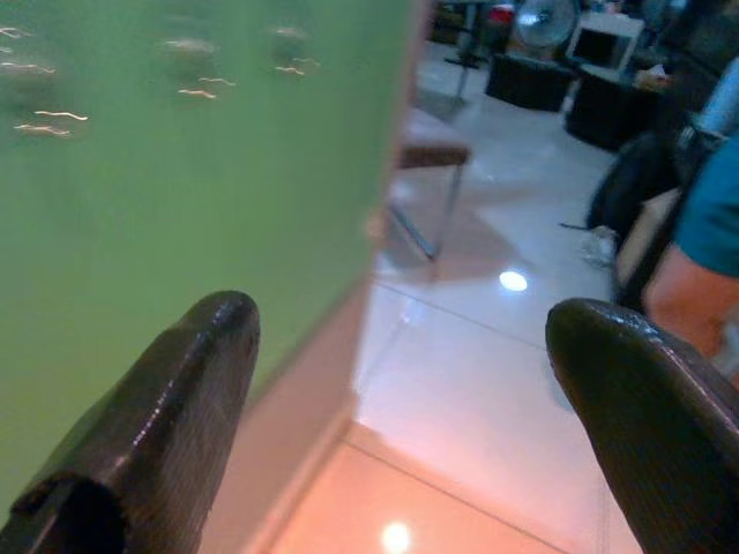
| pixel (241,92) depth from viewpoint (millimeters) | 276 |
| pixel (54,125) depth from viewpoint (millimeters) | 184 |
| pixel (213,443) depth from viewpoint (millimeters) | 75 |
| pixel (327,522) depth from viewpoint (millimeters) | 799 |
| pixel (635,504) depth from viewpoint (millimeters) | 75 |
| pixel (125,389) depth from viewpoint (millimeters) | 65 |
